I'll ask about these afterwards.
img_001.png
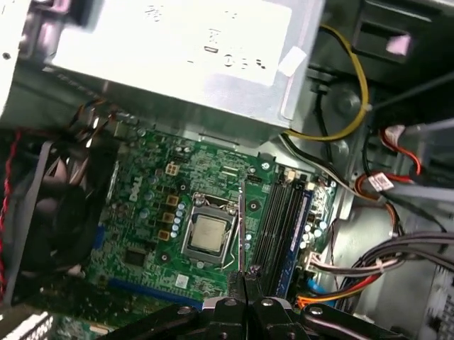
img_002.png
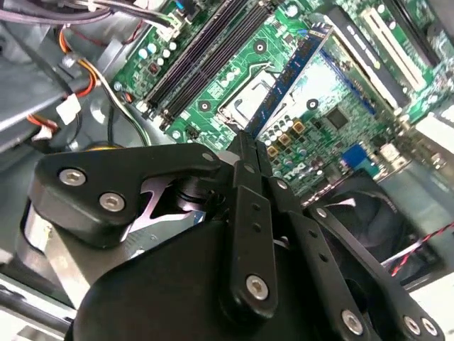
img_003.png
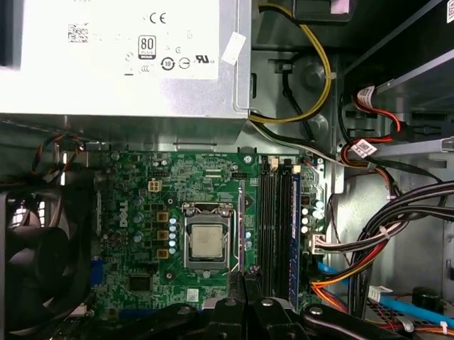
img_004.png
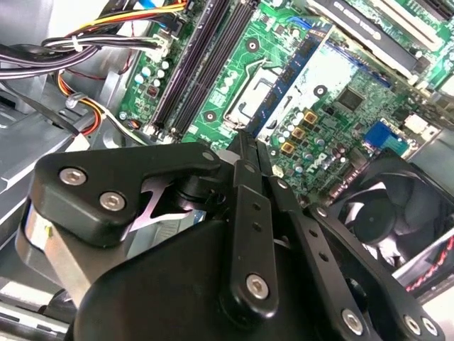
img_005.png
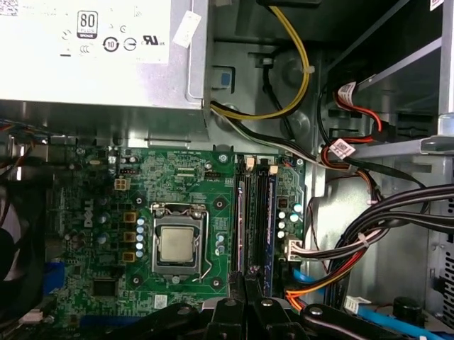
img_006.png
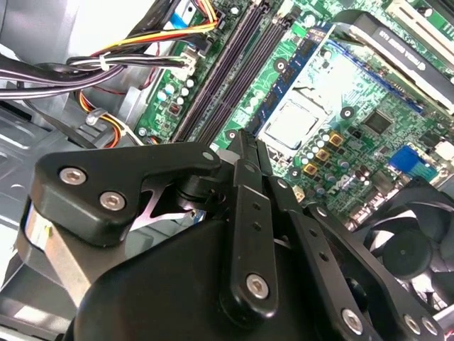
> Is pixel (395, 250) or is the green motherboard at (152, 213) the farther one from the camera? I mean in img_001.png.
Of pixel (395, 250) and the green motherboard at (152, 213), the one with the larger depth is the green motherboard at (152, 213).
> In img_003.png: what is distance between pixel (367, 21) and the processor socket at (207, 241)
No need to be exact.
The direct distance between pixel (367, 21) and the processor socket at (207, 241) works out to 236 mm.
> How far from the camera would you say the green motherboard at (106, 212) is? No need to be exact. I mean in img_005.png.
The green motherboard at (106, 212) appears at a camera distance of 260 mm.
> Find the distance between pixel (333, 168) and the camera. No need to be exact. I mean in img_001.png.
From the lens, pixel (333, 168) is about 285 mm away.
